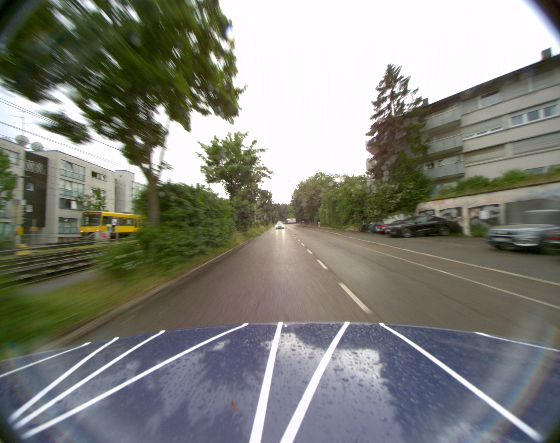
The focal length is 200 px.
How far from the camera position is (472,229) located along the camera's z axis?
14.0 m

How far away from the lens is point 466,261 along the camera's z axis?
24.9 ft

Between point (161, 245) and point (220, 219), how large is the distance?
5.25 m

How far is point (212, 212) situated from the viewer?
9.04 meters

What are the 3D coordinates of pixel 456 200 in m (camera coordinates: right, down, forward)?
(13.60, -1.82, 15.22)

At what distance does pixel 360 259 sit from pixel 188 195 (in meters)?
7.49

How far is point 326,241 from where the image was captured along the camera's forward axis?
15606 millimetres

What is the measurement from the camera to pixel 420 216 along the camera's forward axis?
63.3 feet

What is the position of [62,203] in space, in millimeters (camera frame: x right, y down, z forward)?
(-30655, -2838, 27535)

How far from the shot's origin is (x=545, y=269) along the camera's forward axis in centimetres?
618

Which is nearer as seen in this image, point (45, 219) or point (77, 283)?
point (77, 283)

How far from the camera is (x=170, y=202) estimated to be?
6.49m

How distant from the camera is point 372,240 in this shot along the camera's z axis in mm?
15647

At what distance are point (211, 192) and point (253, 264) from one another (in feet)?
12.4

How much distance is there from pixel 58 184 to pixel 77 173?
332 cm

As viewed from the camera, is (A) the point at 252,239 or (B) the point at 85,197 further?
(B) the point at 85,197

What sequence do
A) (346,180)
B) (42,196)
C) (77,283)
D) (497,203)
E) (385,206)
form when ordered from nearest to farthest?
(77,283)
(497,203)
(385,206)
(42,196)
(346,180)

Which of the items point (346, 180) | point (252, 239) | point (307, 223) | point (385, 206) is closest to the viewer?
point (252, 239)

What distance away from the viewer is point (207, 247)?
30.3ft

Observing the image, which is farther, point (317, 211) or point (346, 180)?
point (346, 180)

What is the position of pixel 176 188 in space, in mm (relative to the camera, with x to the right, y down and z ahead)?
(-3719, -1242, 6978)

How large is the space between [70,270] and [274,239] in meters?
13.2

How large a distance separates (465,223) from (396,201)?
6150 mm
